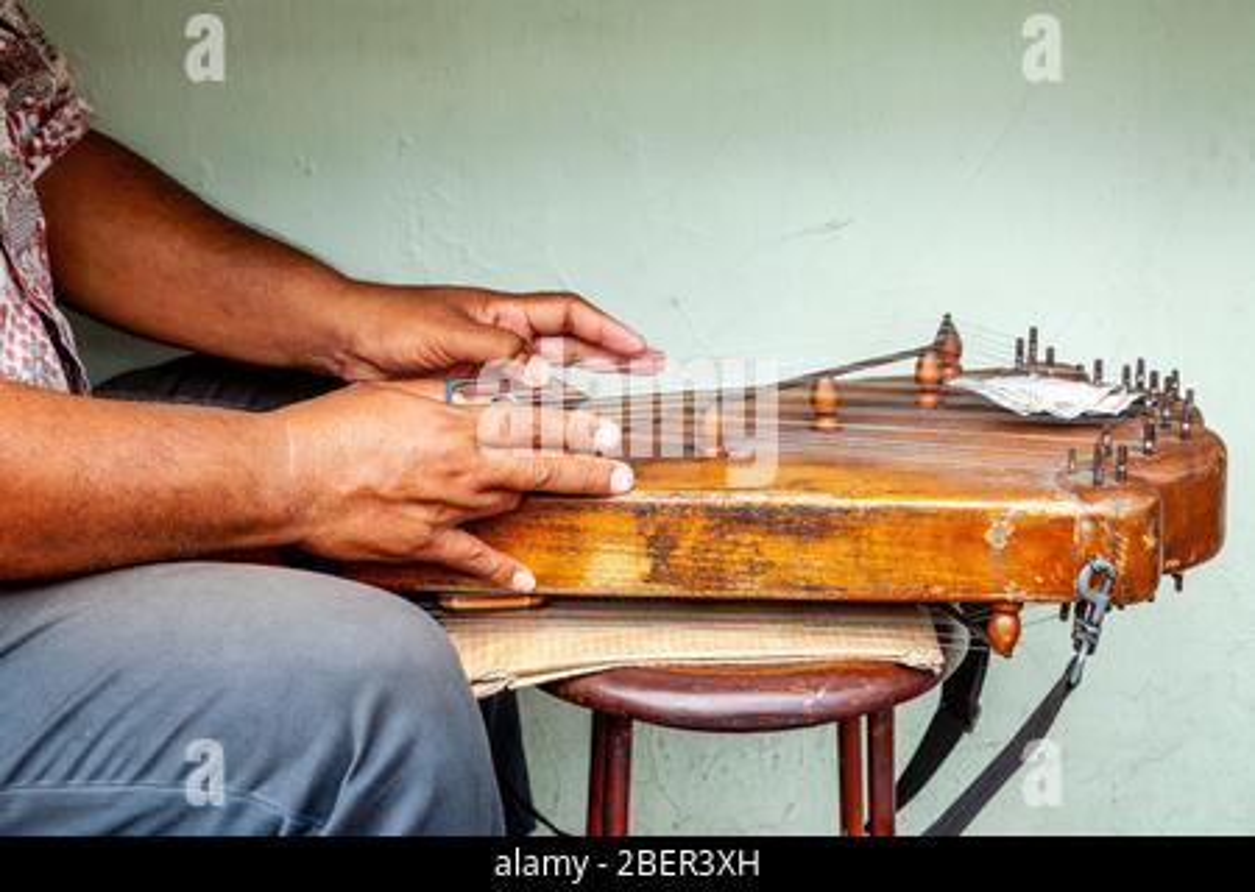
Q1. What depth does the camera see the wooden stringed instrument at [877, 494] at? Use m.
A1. 1.61

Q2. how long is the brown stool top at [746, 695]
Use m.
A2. 0.25

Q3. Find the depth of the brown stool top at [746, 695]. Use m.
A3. 1.63

